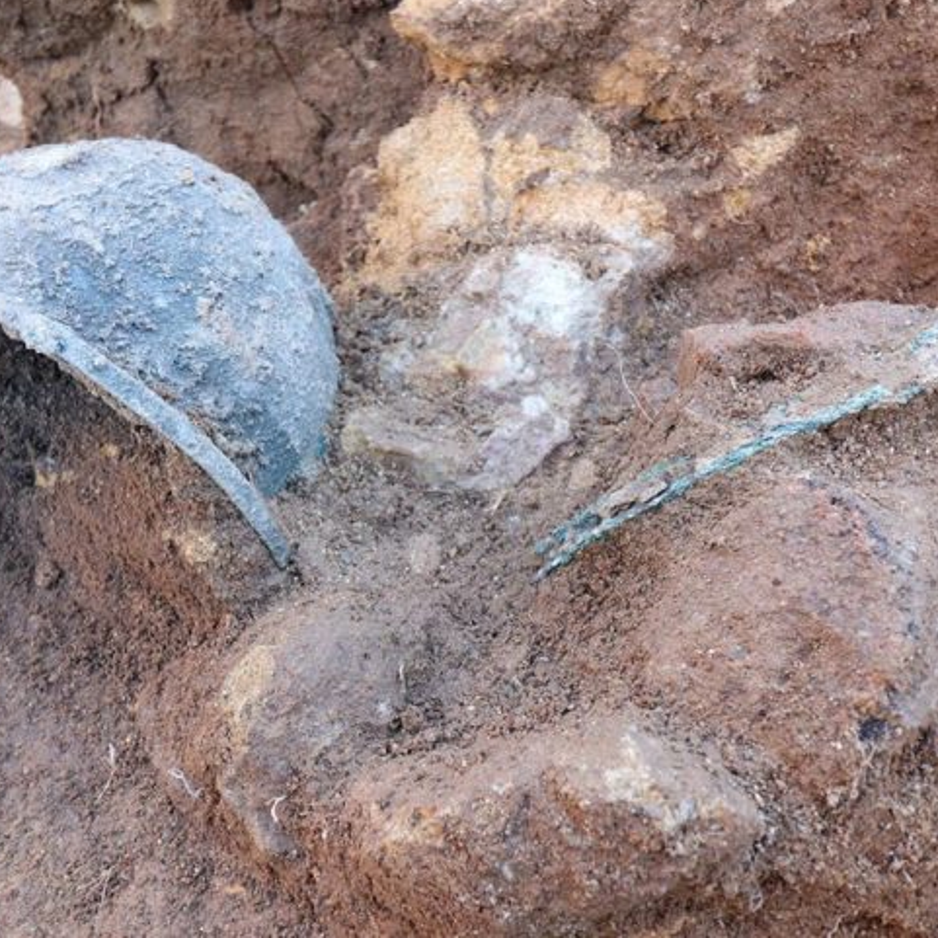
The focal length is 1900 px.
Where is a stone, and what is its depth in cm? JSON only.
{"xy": [808, 533], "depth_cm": 67.5}
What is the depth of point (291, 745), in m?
0.715
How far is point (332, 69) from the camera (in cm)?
98.3
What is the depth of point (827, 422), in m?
0.708
